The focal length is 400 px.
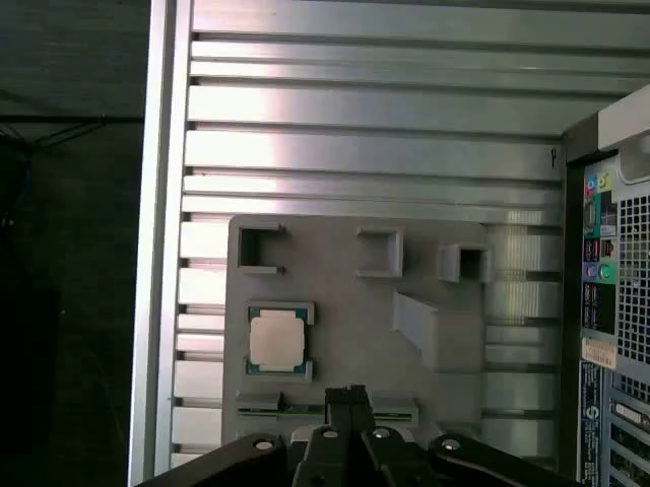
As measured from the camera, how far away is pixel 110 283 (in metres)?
1.189

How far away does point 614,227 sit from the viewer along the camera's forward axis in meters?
0.293

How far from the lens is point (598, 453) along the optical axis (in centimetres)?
32.5

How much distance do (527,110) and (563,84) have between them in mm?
39

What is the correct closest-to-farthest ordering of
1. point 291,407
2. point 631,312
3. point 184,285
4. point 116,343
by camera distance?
point 631,312, point 291,407, point 184,285, point 116,343

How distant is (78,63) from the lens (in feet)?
3.997

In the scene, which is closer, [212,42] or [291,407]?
[291,407]

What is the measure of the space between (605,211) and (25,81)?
5.006 ft

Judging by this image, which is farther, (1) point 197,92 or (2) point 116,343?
(2) point 116,343

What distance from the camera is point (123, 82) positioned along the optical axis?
3.980 ft

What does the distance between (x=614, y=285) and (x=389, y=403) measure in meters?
0.191

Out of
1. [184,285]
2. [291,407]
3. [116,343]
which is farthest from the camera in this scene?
[116,343]

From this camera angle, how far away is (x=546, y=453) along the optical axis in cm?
34.3

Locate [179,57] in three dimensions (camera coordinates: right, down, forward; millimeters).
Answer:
(-126, -167, 351)

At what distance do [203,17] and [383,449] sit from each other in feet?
1.240

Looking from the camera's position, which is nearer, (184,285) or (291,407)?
(291,407)

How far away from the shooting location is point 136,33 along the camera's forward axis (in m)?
1.217

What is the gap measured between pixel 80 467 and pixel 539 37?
1.474 metres

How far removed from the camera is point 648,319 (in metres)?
0.260

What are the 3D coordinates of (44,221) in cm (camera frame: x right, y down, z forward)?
(-83.9, -7.9, 120.1)

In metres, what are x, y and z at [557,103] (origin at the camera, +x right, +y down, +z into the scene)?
(0.205, -0.126, 0.350)

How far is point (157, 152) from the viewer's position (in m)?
0.348

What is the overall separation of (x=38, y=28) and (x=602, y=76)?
1.512m
